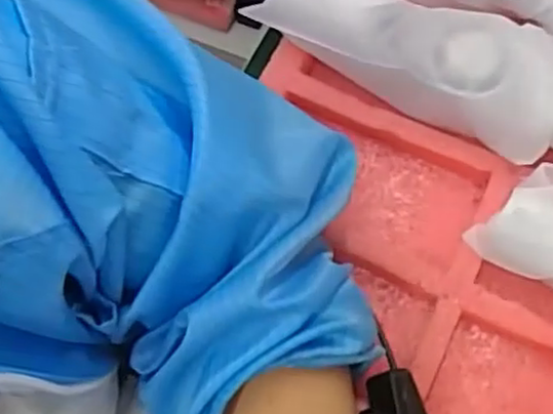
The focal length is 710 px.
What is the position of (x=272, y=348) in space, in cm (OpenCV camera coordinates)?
(-0.1, 6.3, 32.3)

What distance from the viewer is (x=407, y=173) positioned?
0.45m

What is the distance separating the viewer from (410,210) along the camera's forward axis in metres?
0.44

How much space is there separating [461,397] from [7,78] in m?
0.29

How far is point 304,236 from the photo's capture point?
33.4cm

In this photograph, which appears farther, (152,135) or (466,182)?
(466,182)

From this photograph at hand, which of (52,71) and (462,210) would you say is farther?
(462,210)

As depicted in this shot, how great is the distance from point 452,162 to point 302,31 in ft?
0.41

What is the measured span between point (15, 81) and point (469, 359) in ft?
0.94

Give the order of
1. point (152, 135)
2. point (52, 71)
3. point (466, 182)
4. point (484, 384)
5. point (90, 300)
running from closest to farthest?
point (52, 71)
point (152, 135)
point (90, 300)
point (484, 384)
point (466, 182)

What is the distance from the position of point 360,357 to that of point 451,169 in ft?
0.49

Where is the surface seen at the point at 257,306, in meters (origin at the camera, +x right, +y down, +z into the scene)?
(-0.008, 0.043, 0.315)

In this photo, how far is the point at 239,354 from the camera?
32.7 cm

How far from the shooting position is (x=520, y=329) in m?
0.39

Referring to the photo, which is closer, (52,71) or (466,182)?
(52,71)

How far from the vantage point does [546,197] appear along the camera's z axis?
0.40 metres

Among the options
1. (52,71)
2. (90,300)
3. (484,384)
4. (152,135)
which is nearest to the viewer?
(52,71)

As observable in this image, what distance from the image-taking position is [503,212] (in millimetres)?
406

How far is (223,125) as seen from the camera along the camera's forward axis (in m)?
0.33

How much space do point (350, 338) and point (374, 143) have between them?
0.15 metres

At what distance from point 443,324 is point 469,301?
0.064ft

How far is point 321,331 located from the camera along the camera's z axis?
33.2 cm

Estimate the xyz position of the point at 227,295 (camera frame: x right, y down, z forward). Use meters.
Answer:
(-0.021, 0.038, 0.315)
